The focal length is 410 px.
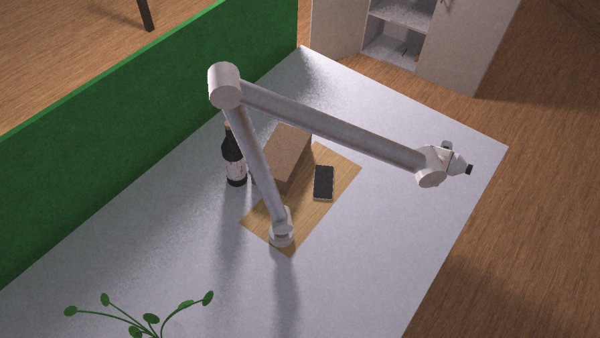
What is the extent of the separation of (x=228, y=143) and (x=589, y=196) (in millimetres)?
2128

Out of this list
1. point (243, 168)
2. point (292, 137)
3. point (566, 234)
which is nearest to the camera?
point (243, 168)

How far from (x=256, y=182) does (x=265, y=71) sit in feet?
3.24

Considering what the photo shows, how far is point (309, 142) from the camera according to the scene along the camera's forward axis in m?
1.57

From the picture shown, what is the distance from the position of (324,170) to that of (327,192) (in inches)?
4.04

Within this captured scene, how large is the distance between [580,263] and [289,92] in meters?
1.69

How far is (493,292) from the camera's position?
1.98m

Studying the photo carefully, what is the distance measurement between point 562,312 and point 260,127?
5.377 feet

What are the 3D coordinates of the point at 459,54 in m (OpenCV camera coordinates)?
(1.005, -0.721, 2.611)

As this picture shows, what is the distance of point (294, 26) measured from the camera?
6.399ft

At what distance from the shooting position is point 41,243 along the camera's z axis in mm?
1343

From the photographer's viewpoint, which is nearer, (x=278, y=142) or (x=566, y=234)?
(x=278, y=142)

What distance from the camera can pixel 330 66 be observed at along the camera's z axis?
1930 millimetres

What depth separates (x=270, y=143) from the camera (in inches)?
59.98

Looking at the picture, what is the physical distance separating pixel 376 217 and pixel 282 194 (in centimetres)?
34.5

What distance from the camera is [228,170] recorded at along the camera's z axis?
1439mm

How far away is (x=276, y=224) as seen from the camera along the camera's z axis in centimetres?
126.7

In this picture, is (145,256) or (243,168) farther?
(243,168)

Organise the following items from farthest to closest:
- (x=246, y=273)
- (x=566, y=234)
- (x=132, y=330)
1. (x=566, y=234)
2. (x=246, y=273)
3. (x=132, y=330)

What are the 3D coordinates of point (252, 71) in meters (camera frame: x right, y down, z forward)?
(-0.214, -0.436, 1.849)

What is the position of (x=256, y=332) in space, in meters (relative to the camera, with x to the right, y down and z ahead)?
(-0.128, 0.479, 1.208)

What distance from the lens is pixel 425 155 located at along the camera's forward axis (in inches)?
36.04

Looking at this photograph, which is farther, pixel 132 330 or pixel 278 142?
pixel 278 142
